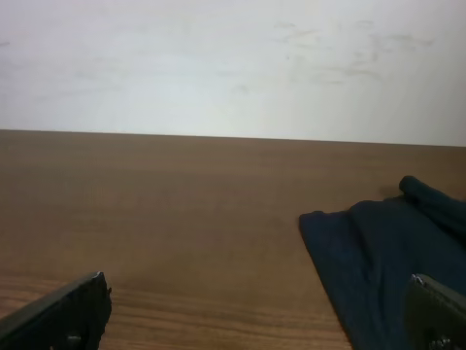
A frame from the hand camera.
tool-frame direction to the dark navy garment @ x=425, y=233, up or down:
down
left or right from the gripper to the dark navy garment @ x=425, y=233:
right
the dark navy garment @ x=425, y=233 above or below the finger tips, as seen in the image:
above
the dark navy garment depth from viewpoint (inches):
13.9
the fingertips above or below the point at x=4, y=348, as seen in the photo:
above
